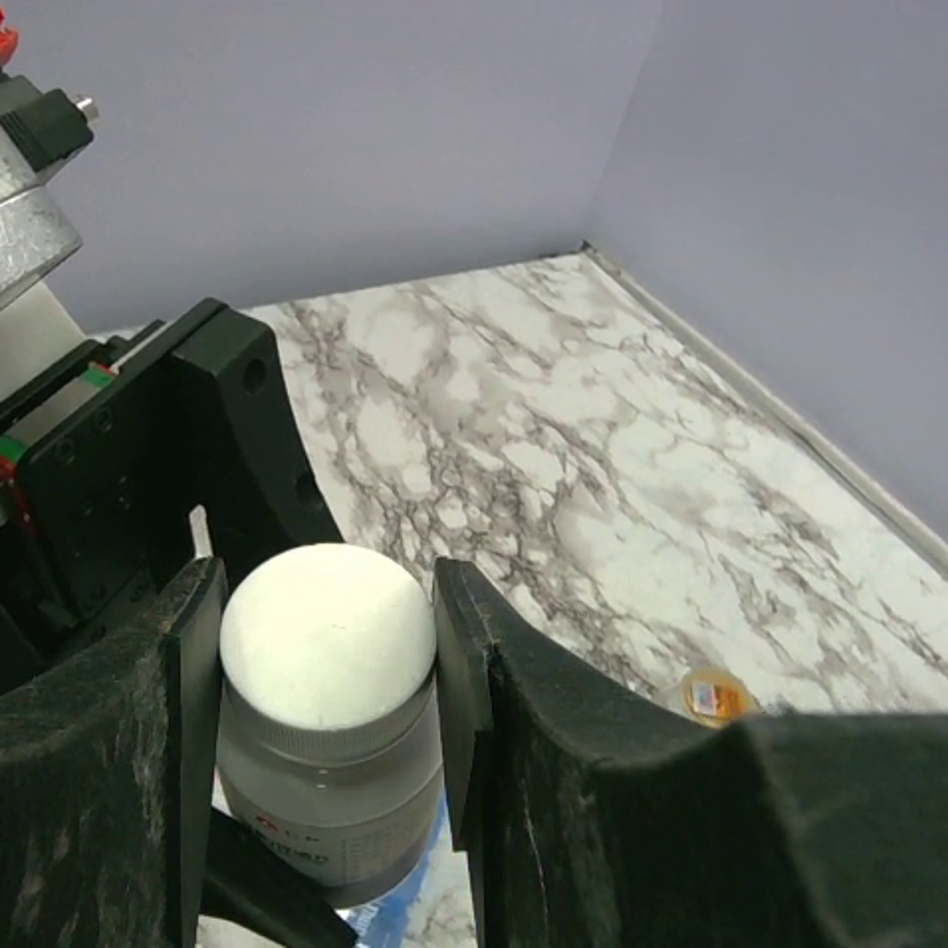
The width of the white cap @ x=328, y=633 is 0.037 m.
